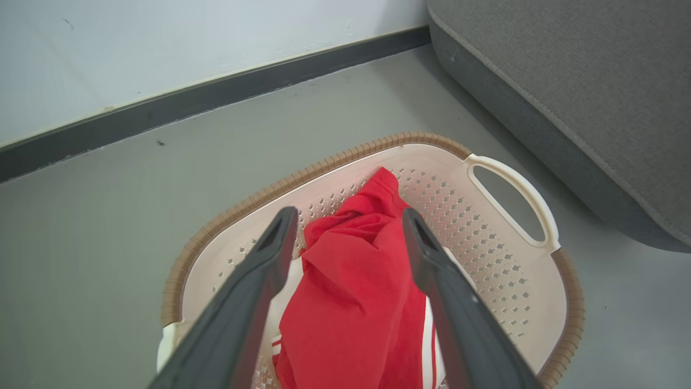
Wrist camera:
How much farther from the camera is the surface at <616, 165> than the red fabric @ <351, 292>?
10.8 cm.
How much distance separates the camera from the surface at <170, 32>?
Approximately 31.5 cm.
Give the range difference of the surface at <144, 88> relative to the surface at <106, 282>.
About 5.1 cm.
Can you tell me which is farther away, the surface at <392, 366> or the surface at <257, 175>?
The surface at <257, 175>, by depth.
Work out how far the surface at <133, 102> is from the camera's viewpoint.
Estimated at 35.6 cm.
